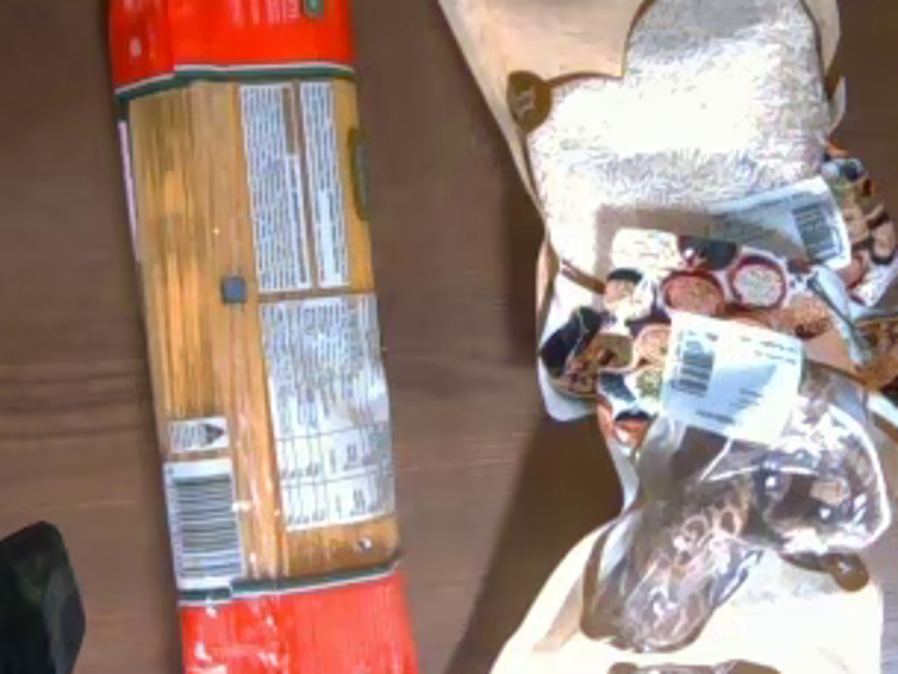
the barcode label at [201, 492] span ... 4.3 cm.
